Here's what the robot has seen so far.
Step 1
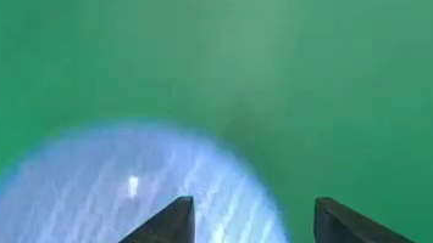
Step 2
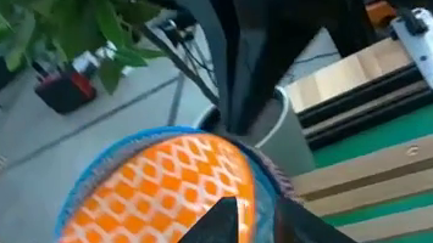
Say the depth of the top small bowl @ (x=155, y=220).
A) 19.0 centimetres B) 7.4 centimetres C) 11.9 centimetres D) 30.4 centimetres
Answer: A
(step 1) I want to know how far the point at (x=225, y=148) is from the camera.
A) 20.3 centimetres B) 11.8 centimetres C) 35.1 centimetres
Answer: A
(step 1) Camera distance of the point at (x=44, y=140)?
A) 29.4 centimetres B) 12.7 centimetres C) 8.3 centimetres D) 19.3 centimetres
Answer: D
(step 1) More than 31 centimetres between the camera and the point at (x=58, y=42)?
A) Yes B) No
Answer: B
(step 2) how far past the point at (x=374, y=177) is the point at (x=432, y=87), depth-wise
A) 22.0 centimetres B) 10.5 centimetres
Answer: A
